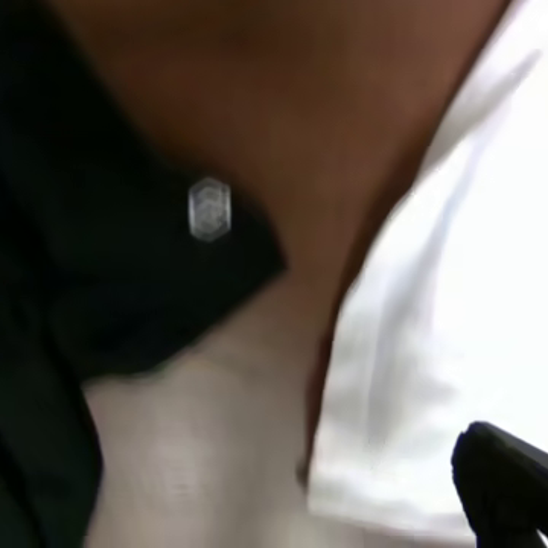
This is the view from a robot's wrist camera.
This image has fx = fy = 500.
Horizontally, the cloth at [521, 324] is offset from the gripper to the right.
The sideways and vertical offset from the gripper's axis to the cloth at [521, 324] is 13.8 centimeters to the right and 4.8 centimeters down.
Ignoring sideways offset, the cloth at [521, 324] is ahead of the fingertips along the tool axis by 12.3 centimeters.
